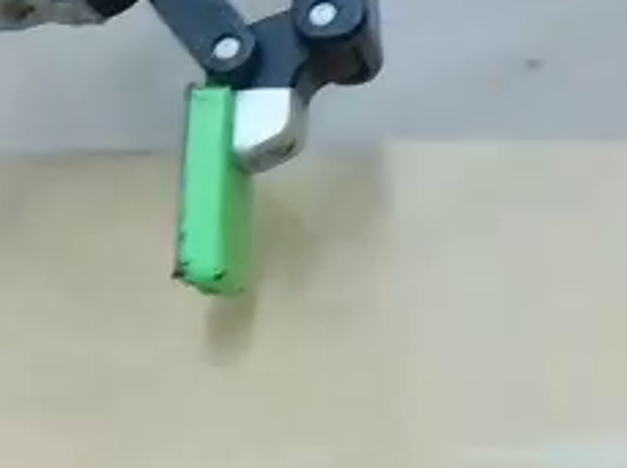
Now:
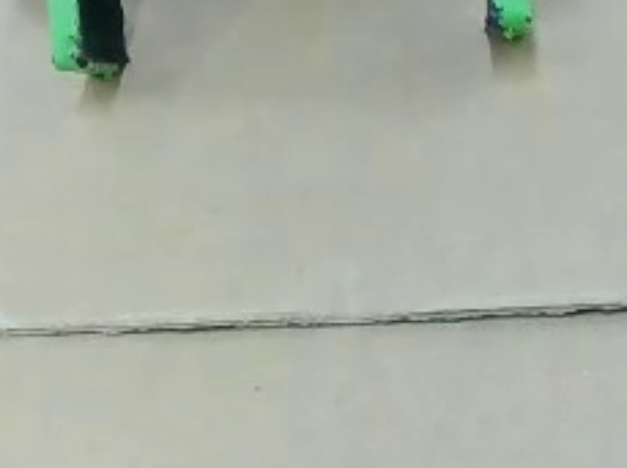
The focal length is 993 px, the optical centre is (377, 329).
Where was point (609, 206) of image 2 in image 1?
out of view
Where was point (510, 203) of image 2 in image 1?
out of view
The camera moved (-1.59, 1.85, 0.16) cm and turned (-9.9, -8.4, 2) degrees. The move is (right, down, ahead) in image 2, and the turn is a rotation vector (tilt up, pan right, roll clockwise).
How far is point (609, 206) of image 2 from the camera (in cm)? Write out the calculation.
Match in image 1: out of view, so can't triangulate
Estimated depth ≈ 18.1 cm
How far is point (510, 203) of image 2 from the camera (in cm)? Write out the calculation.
Match in image 1: out of view, so can't triangulate
Estimated depth ≈ 18.5 cm
